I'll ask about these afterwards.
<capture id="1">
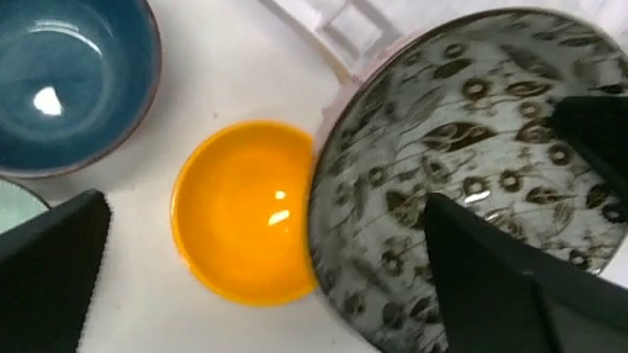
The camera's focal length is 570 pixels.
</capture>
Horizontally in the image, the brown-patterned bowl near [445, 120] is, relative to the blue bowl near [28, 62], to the right.
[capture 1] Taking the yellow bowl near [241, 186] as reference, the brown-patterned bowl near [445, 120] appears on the right side in the photo.
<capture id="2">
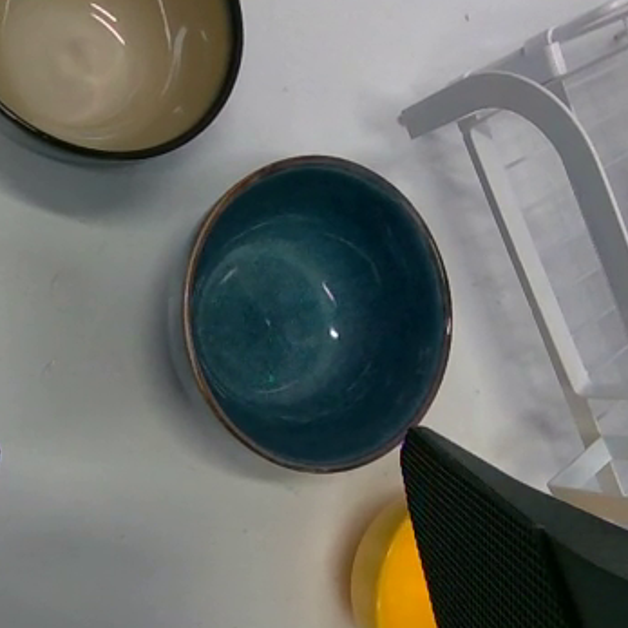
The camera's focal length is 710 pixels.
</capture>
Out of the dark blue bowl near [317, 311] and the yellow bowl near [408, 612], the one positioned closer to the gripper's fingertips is the dark blue bowl.
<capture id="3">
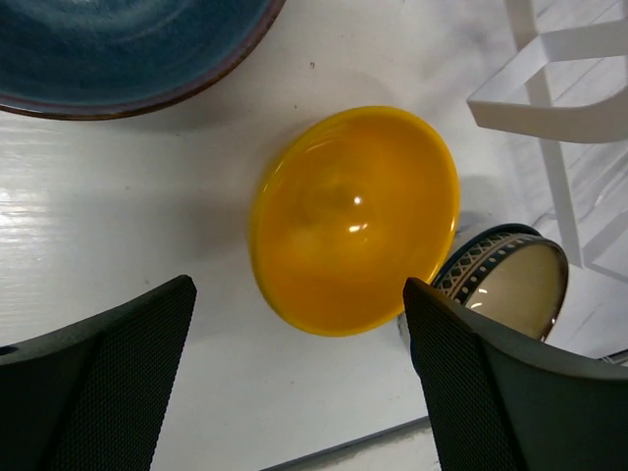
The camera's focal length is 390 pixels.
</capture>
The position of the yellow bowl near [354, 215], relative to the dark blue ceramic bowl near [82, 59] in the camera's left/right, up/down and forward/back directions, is 11 centimetres right, 5 centimetres down and 8 centimetres forward.
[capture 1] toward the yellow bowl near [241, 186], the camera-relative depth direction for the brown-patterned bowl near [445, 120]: farther
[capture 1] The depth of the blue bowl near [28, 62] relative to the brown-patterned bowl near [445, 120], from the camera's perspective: farther.
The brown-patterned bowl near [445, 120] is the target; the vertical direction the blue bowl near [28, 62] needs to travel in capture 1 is down.
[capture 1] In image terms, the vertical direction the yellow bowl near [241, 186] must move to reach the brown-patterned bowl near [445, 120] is up.
